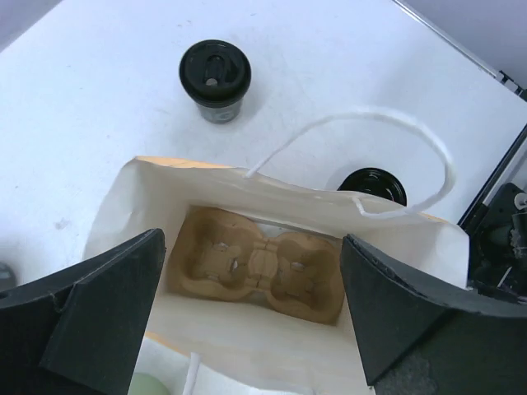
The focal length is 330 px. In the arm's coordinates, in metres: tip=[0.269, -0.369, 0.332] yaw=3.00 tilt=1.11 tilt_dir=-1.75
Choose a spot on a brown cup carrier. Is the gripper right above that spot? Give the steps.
Brown cup carrier: at (224, 259)
Spot straight below the gripper: (243, 260)
Offset right in the image ≈ -0.025 m
Offset up in the image ≈ 0.001 m
Image right, in the arm's axes = (cos(yaw), sin(yaw)) = (cos(3.00), sin(3.00)) = (-0.990, 0.141)
Image up, in the arm's axes = (-sin(yaw), cos(yaw)) = (-0.141, -0.990)
Move = offset right × image right + offset up × image up = -0.025 × (-0.990, 0.141) + 0.001 × (-0.141, -0.990) = (0.025, -0.005) m
Target = tip + move = (0.269, -0.369) + (0.025, -0.005) = (0.294, -0.374) m
Distance to move = √(0.025² + (-0.005)²) = 0.025 m
Lined up (within 0.02 m)? 0.025 ≥ 0.02, so no
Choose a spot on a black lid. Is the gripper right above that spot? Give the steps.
Black lid: at (215, 69)
Spot straight below the gripper: (243, 260)
Offset right in the image ≈ -0.042 m
Offset up in the image ≈ 0.224 m
Image right, in the arm's axes = (cos(yaw), sin(yaw)) = (cos(3.00), sin(3.00)) = (-0.990, 0.141)
Image up, in the arm's axes = (-sin(yaw), cos(yaw)) = (-0.141, -0.990)
Move = offset right × image right + offset up × image up = -0.042 × (-0.990, 0.141) + 0.224 × (-0.141, -0.990) = (0.010, -0.228) m
Target = tip + move = (0.269, -0.369) + (0.010, -0.228) = (0.279, -0.597) m
Distance to move = √(0.010² + (-0.228)²) = 0.228 m
Lined up (within 0.02 m)? 0.228 ≥ 0.02, so no
